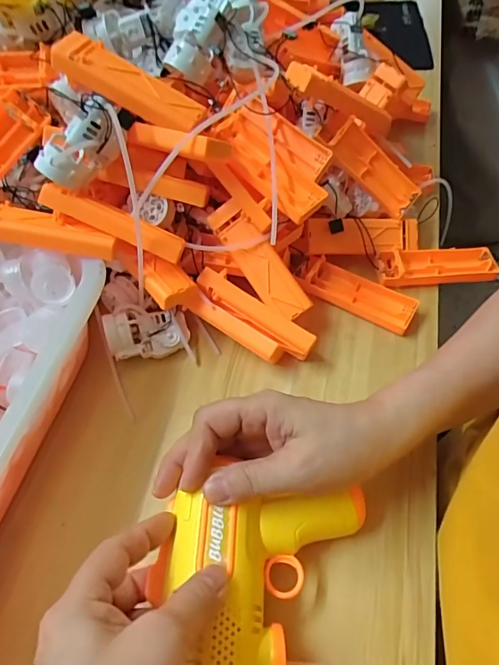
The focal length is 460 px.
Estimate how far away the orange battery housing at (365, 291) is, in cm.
40.8
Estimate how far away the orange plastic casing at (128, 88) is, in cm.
33.1
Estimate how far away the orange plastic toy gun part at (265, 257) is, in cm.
36.9
